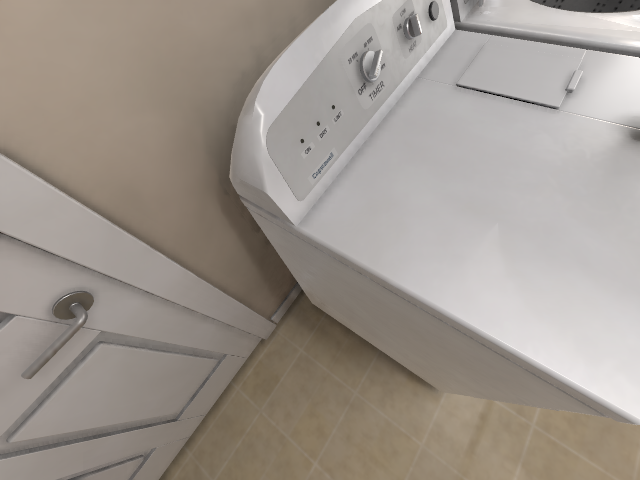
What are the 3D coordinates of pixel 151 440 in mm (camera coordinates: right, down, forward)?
(-590, 702, 922)

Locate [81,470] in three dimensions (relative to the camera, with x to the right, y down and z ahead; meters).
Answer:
(-0.644, 0.623, 0.712)

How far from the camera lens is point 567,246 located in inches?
16.12

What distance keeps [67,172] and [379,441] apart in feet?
4.228

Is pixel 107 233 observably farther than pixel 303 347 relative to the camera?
No

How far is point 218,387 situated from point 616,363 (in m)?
1.270

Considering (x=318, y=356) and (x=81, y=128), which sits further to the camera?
(x=318, y=356)

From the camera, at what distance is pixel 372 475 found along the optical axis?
1016mm

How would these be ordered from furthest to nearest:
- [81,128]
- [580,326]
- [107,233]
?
[107,233] > [81,128] > [580,326]

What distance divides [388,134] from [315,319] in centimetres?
99.3

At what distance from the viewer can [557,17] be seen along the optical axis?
682 millimetres

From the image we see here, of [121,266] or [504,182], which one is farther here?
[121,266]

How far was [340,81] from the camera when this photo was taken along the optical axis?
504mm

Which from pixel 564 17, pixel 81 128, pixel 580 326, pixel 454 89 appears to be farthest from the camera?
pixel 564 17

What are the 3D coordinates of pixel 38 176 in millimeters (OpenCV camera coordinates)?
(-398, -90, 372)

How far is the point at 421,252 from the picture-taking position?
1.444 feet

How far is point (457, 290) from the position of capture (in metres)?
0.403

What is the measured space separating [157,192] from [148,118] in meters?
0.138

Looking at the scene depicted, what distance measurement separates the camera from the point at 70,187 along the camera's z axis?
40.8cm

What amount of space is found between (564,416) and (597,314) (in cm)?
103.5

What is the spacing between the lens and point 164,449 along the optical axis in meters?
1.026

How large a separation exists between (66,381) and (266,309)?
2.286 feet

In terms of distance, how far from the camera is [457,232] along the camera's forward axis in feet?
1.468
